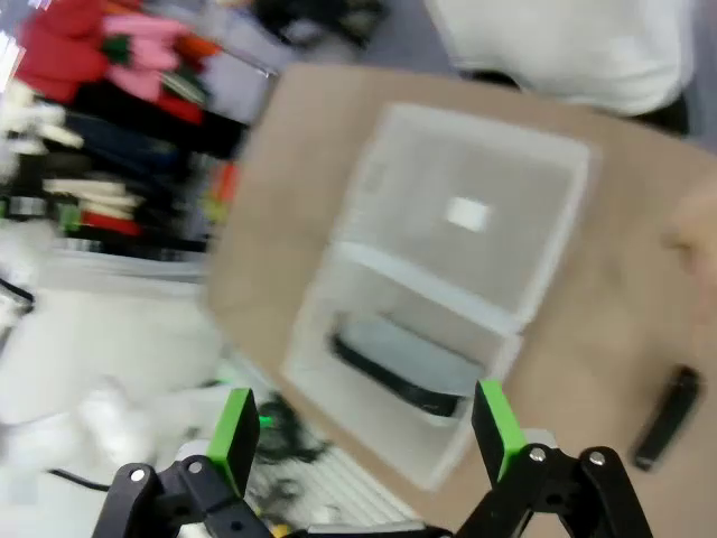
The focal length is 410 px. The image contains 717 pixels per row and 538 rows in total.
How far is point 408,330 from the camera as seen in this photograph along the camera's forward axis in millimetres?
564

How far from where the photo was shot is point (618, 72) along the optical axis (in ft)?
1.300

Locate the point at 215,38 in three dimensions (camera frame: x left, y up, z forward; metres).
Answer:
(1.287, 2.105, 3.009)

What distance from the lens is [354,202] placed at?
1.830 ft

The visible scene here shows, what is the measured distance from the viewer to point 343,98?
69.9 cm

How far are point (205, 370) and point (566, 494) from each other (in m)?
2.343

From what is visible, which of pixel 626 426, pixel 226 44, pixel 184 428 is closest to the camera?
pixel 626 426

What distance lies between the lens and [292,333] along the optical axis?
70.6cm

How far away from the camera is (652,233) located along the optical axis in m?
0.373

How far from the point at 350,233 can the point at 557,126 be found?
32.0cm

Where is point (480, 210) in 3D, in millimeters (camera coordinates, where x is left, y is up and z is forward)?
(-157, 87, 513)

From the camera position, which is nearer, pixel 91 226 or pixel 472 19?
pixel 472 19

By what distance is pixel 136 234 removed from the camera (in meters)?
1.739

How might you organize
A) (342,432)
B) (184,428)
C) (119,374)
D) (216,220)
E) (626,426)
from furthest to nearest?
1. (216,220)
2. (119,374)
3. (184,428)
4. (342,432)
5. (626,426)

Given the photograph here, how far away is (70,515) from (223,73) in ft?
10.645

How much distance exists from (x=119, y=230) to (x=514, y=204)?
1.777m

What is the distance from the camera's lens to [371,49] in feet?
6.148

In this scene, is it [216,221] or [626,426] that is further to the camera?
[216,221]

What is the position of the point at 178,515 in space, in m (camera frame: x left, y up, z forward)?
(0.048, -0.064, 0.087)

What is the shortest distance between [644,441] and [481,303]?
0.852 feet

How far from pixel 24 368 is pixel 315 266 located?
1.599 m

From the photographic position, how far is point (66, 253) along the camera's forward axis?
1.769 m

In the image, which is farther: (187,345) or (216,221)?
(216,221)
